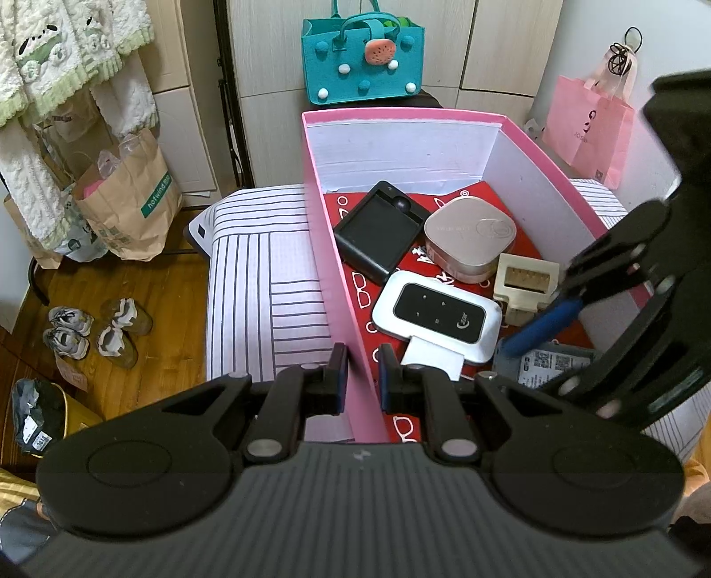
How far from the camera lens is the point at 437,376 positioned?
0.301ft

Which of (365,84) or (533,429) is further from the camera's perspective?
(365,84)

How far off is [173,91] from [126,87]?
0.173 metres

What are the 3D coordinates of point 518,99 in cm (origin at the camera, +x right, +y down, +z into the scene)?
(59.3, -65.4, 100.9)

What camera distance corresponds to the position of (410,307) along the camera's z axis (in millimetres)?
253

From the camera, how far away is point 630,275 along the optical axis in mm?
135

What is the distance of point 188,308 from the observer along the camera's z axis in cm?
101.2

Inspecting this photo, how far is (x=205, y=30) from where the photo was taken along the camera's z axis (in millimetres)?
785

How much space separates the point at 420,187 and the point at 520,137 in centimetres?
11.8

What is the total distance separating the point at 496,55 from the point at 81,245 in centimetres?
149.3

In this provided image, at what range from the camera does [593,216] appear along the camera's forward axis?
0.692 ft

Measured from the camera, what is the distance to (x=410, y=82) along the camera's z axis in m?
0.749

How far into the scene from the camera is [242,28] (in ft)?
2.165

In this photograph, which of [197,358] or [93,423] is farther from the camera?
[197,358]

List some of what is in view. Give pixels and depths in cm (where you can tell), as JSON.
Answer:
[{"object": "pink paper bag", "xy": [587, 129], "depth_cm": 74.2}, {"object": "pink box", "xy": [325, 249]}, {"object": "cream plug adapter", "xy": [525, 280], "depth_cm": 24.4}, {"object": "beige rounded box", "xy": [471, 240], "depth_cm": 27.3}, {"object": "grey hard drive", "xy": [551, 363], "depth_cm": 21.6}, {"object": "white pocket router", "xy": [438, 318], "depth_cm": 24.6}]

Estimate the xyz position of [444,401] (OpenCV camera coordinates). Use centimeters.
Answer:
(2.1, 3.1, 7.7)

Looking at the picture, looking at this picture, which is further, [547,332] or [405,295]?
[405,295]

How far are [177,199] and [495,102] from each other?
116.3 cm
